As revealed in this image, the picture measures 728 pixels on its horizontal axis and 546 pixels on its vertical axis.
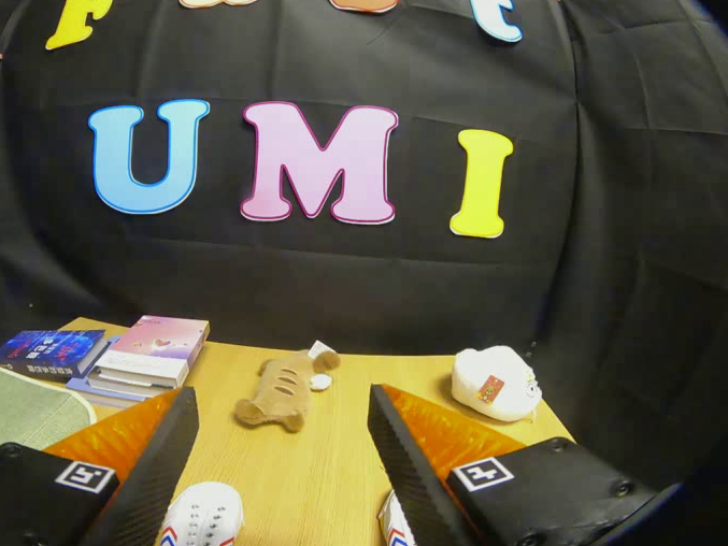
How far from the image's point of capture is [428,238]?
0.88m

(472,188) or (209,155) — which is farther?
(472,188)

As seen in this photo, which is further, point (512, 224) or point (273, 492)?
point (512, 224)

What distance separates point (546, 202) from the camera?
3.009ft

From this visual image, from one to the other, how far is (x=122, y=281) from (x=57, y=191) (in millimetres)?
357

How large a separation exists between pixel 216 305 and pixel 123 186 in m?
0.43

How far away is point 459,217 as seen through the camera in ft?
2.90

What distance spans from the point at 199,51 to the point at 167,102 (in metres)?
0.18

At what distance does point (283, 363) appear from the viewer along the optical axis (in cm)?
63.8

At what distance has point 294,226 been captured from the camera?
2.680 ft

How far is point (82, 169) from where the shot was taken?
670 mm

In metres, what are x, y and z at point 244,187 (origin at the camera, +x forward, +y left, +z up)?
(0.769, 0.275, 0.230)

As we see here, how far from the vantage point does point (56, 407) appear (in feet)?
0.91

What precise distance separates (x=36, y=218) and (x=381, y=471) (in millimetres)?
1142

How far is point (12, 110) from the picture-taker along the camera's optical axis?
54.1 centimetres

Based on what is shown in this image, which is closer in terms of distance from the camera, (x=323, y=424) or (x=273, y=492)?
(x=273, y=492)

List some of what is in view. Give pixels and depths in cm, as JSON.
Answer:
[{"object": "table", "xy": [302, 482], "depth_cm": 41.9}, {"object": "tan bread-shaped plush toy", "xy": [285, 391], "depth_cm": 55.6}, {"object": "white plush toy", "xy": [494, 383], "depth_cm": 54.4}]

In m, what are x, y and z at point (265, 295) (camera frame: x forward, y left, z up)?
(0.856, 0.244, -0.065)
